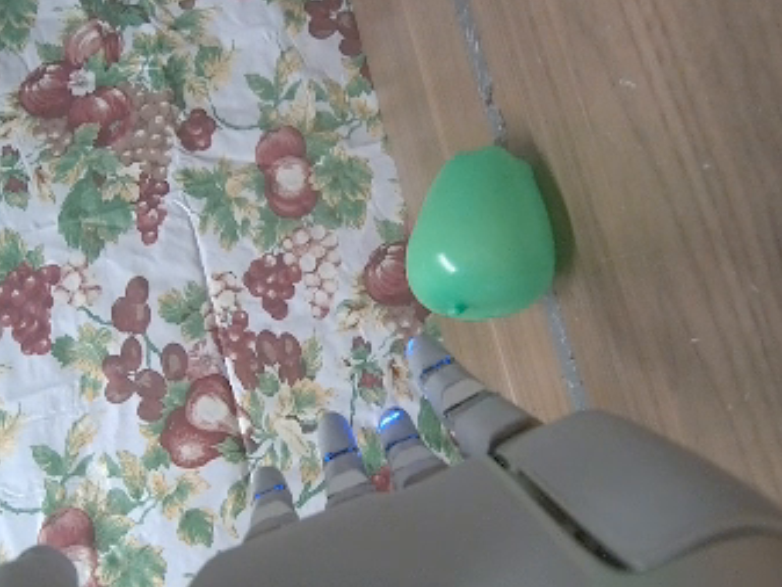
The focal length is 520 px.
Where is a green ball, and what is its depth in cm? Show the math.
Location: (479, 251)
Edges: (414, 233), (551, 233)
Size in the image = 551 - 414 = 137 px
Actual size ~ 6.0 cm
Depth = focal length * actual size / size in the image = 520 * 6.0 / 137 = 22.8 cm
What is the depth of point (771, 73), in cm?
12.4
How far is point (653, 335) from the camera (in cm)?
19.2
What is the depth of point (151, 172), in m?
0.548
